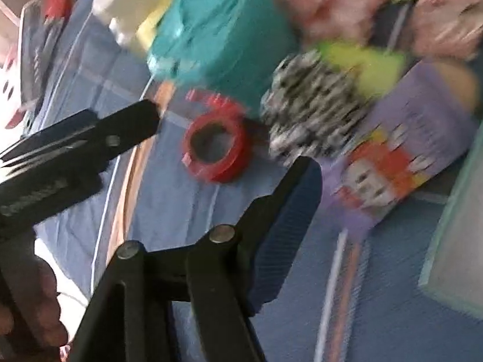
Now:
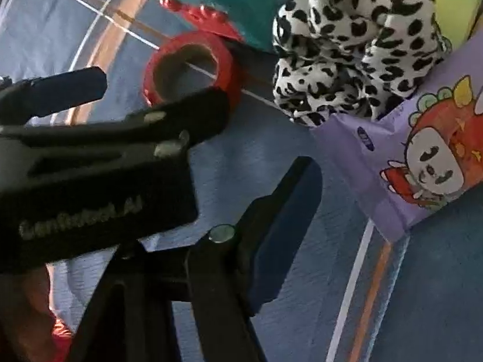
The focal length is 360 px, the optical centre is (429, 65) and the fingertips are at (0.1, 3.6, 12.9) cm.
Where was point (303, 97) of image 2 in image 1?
[290, 147]
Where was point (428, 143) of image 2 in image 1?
[359, 170]
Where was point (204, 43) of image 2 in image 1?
[220, 121]
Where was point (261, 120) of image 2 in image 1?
[266, 168]
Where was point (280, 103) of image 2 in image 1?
[276, 154]
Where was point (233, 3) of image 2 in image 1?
[235, 93]
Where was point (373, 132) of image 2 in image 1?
[326, 166]
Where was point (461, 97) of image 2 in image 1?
[377, 139]
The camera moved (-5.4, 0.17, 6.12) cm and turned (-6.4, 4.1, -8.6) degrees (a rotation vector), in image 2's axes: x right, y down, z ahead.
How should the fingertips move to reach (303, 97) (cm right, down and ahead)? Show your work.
Same point in image 1: (290, 147)
Lens distortion: too large to triangulate
Estimated depth: about 14.4 cm
Right of the camera: about -5.3 cm
Down from the camera: about 1.3 cm
From the fingertips = (right, down, depth) - fingertips = (-5.3, 1.3, 14.4) - (0.1, 3.6, 12.9) = (-5.4, -2.3, 1.5) cm
Between the fingers? no
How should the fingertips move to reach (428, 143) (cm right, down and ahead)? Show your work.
Same point in image 1: (359, 170)
Lens distortion: small
Without the rotation = (359, 170) rotated by (6.4, -4.1, 8.6) degrees = (322, 116)
Parallax in x = 322 - 428 = -106 px
Pixels from centre = 322 - 429 = -107 px
Depth = (focal length * move right - pixels from centre * move ahead) / parallax = (360 * (-5.4) - (-107) * 6.12) / (-106) = (-1944 - (-654.84)) / (-106) = -1289.16 / (-106) = 12.2 cm
Right of the camera = (x - centre x) * depth / focal length = (428 - 429) * 12.2 / 360 = 0.0 cm
Down from the camera = (y - centre y) * depth / focal length = (143 - 65) * 12.2 / 360 = 2.6 cm
From the fingertips = (right, down, depth) - fingertips = (0.0, 2.6, 12.2) - (0.1, 3.6, 12.9) = (-0.1, -1.0, -0.7) cm
Between the fingers? maybe
